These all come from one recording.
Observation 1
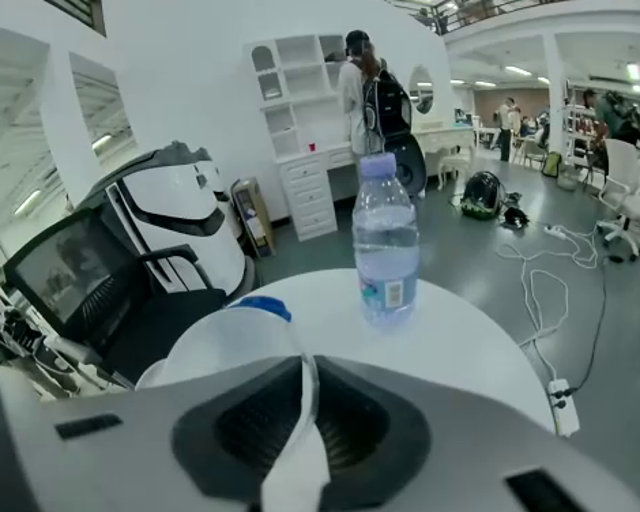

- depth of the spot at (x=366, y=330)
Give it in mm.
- 252 mm.
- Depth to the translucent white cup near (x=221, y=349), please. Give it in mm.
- 127 mm.
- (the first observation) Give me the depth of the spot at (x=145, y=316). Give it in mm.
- 705 mm.
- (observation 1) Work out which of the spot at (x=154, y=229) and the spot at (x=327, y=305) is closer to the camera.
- The spot at (x=327, y=305).
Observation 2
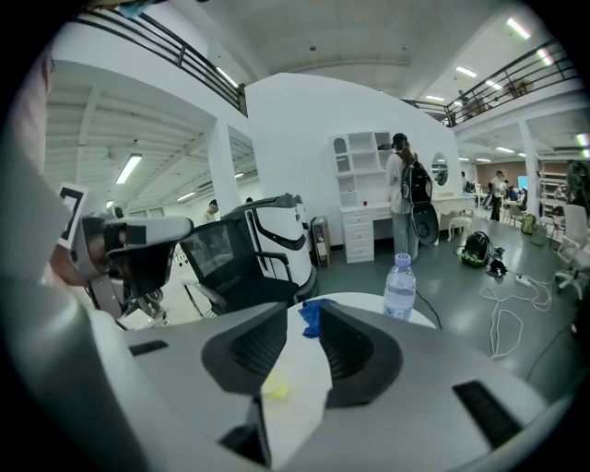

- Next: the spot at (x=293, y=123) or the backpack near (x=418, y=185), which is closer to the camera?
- The backpack near (x=418, y=185).
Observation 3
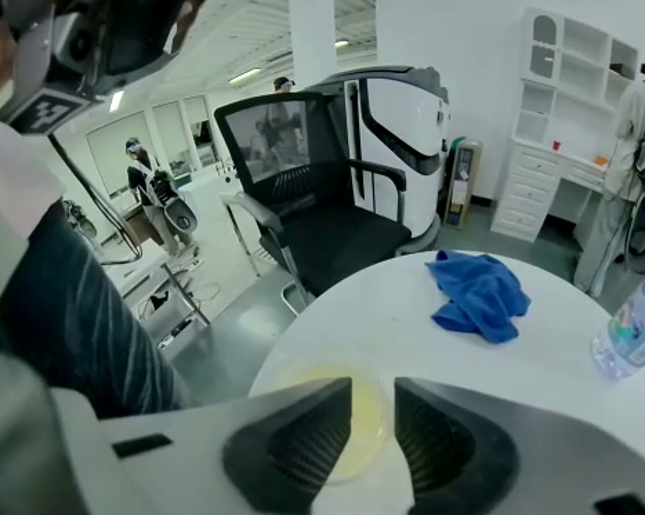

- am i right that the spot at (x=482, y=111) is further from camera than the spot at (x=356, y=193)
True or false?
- True.
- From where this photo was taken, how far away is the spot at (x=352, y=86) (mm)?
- 766 mm.
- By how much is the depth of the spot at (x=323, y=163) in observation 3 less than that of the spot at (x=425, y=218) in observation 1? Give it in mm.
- 936 mm.
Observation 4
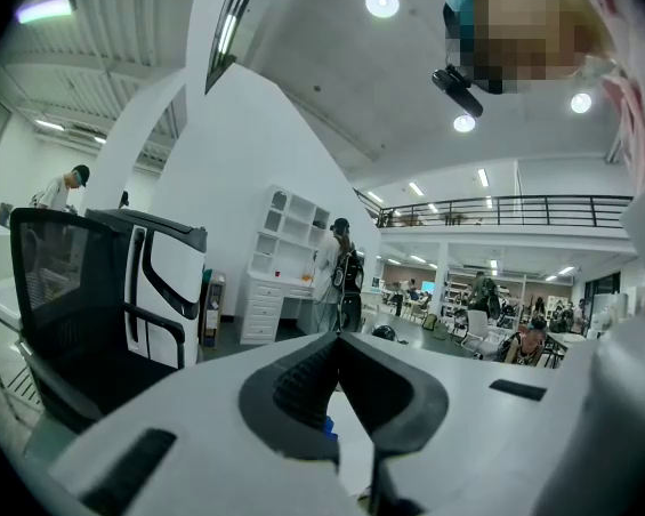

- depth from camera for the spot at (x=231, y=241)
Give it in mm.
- 2006 mm.
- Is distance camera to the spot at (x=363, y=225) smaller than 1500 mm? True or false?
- False.
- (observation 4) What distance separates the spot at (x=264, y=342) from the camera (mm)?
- 1806 mm.
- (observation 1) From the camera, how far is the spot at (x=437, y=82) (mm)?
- 2017 mm.
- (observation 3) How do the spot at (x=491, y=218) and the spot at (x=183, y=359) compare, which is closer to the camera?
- The spot at (x=183, y=359).
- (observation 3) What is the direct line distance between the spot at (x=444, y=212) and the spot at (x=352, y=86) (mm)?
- 1218 mm.
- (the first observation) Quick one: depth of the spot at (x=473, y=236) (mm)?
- 1462 mm.
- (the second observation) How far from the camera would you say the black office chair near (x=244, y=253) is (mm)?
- 1068 mm.
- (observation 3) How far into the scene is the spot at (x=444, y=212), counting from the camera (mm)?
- 1519 mm.
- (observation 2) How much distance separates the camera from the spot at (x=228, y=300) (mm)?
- 834 mm.
